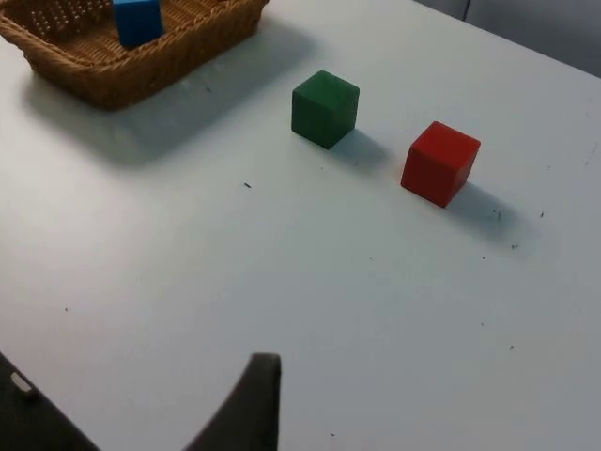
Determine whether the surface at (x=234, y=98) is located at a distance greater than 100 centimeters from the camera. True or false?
False
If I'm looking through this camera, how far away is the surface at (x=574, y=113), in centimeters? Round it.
~65 centimeters
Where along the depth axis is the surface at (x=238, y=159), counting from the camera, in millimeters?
~574 millimeters
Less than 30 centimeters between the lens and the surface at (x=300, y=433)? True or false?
False
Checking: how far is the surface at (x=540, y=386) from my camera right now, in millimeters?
~430 millimeters
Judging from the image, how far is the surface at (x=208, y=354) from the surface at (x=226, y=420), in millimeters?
~355 millimeters
